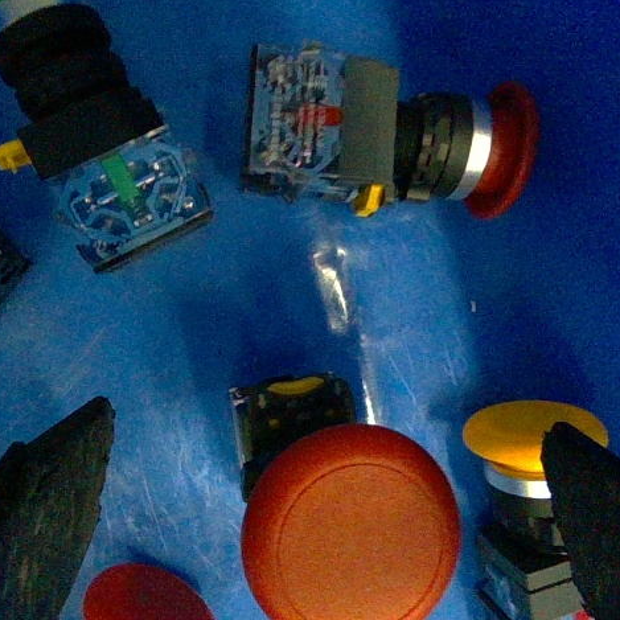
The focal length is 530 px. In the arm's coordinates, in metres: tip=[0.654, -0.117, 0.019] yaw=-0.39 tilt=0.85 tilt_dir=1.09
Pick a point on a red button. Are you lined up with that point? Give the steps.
Red button: pixel (349, 525)
Going straight down, the gripper lands at: (325, 419)
Error right in the image ≈ 0.002 m
Error up in the image ≈ -0.019 m
Image right, in the arm's axes = (cos(yaw), sin(yaw)) = (cos(-0.39), sin(-0.39)) = (0.925, -0.380)
Image up, in the arm's axes = (-sin(yaw), cos(yaw)) = (0.380, 0.925)
Move = error right × image right + error up × image up = 0.002 × (0.925, -0.380) + (-0.019) × (0.380, 0.925) = (-0.005, -0.018) m
Target = tip + move = (0.654, -0.117) + (-0.005, -0.018) = (0.649, -0.135) m
Length of the move = √((-0.005)² + (-0.018)²) = 0.019 m
Lined up (within 0.02 m)? 0.019 < 0.02, so yes
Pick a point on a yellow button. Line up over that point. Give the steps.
Yellow button: pixel (532, 442)
Going straight down, the gripper lands at: (325, 419)
Error right in the image ≈ 0.064 m
Error up in the image ≈ -0.001 m
Image right, in the arm's axes = (cos(yaw), sin(yaw)) = (cos(-0.39), sin(-0.39)) = (0.925, -0.380)
Image up, in the arm's axes = (-sin(yaw), cos(yaw)) = (0.380, 0.925)
Move = error right × image right + error up × image up = 0.064 × (0.925, -0.380) + (-0.001) × (0.380, 0.925) = (0.059, -0.025) m
Target = tip + move = (0.654, -0.117) + (0.059, -0.025) = (0.713, -0.142) m
Length of the move = √(0.059² + (-0.025)²) = 0.064 m
Lined up already (within 0.02 m)? 0.064 ≥ 0.02, so no
